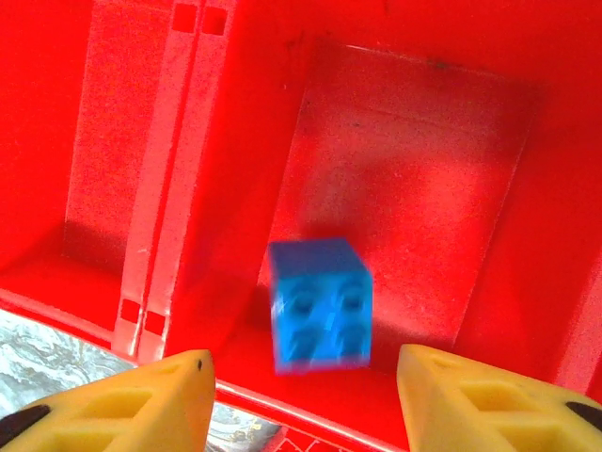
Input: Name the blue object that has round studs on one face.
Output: It is a toy building brick.
Input: Which of the two, the blue brick seen at (320, 301) or pixel (31, 82), is further from the camera?
Output: Pixel (31, 82).
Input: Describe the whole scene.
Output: A wrist or gripper camera looks down into a red plastic container with a divider between its compartments. A blue studded toy brick is in the compartment on the right, between two yellow gripper fingers at the bottom of the view. A grey and white marbled surface shows at the lower left.
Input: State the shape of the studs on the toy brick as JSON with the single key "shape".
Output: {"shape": "round"}
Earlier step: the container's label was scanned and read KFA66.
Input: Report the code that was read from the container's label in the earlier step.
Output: The label's code was read as KFA66.
Input: The blue brick seen at (320, 301) is how far from pixel (376, 375)? Give it in mm. No need to be exact.
Output: About 72 mm.
